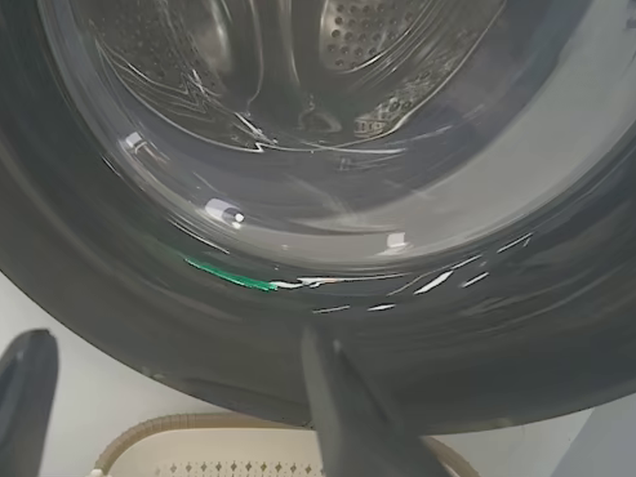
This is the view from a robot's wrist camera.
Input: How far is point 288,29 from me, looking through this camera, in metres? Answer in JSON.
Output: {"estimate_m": 0.399}
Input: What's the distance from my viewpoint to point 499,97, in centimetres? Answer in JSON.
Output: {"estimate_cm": 41.0}
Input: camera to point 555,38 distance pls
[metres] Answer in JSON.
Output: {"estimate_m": 0.383}
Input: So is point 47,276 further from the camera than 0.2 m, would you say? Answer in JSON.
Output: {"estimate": true}
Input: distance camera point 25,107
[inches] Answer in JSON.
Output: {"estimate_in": 12.9}
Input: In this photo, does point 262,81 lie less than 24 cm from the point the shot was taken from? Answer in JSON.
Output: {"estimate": false}
